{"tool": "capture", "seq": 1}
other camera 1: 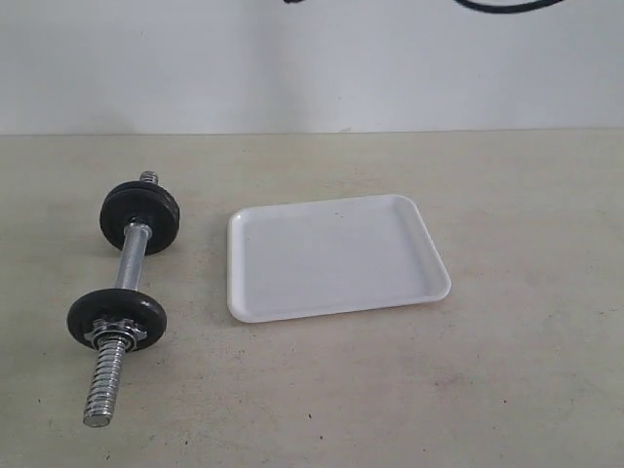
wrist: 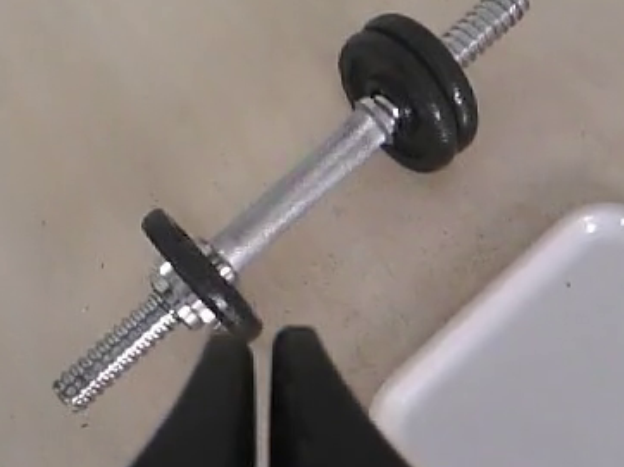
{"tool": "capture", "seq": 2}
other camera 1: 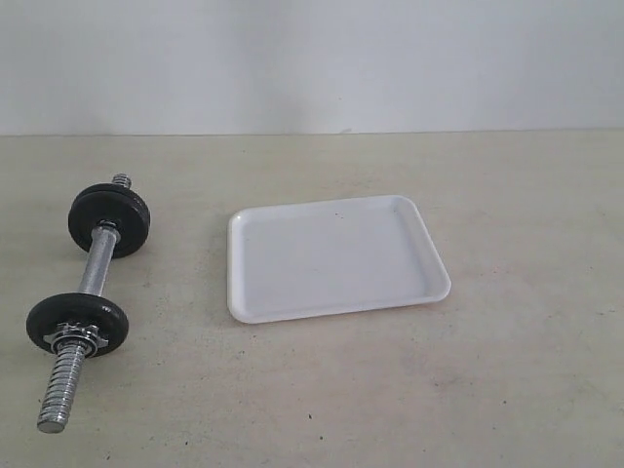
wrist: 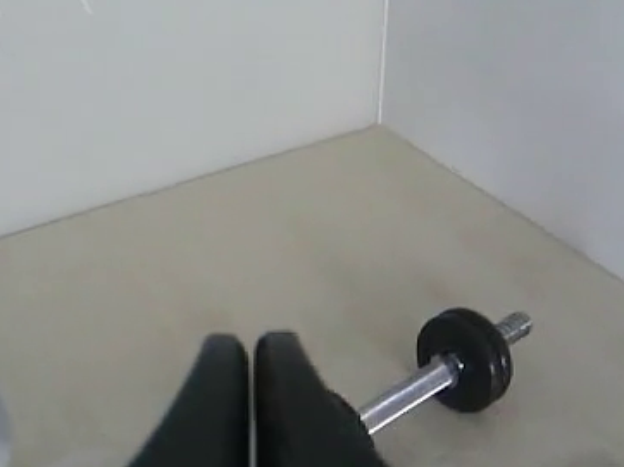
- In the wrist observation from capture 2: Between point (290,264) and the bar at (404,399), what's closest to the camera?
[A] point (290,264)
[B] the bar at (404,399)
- B
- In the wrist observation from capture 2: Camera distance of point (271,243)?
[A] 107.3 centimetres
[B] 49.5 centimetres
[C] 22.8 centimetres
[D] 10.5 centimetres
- A
